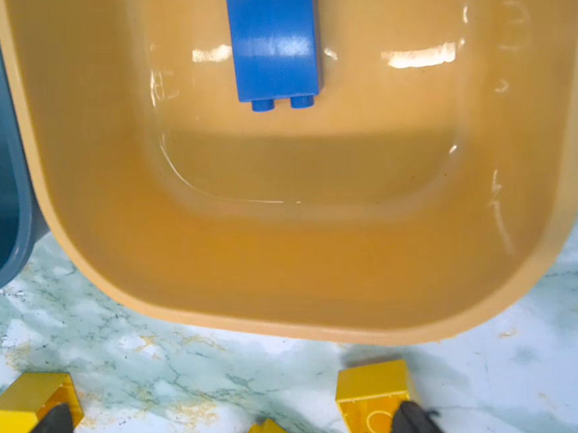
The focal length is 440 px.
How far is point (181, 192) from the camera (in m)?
0.207
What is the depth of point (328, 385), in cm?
22.3
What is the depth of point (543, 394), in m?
0.191
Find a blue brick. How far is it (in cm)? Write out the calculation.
Pixel: (275, 40)
Edges: (232, 51), (317, 42)
Size in the image = √((317 − 232)² + (51 − 42)²) = 85 px
Actual size ≈ 3.1 cm
Distance = focal length × actual size / size in the image = 440 × 3.1 / 85 = 16.0 cm
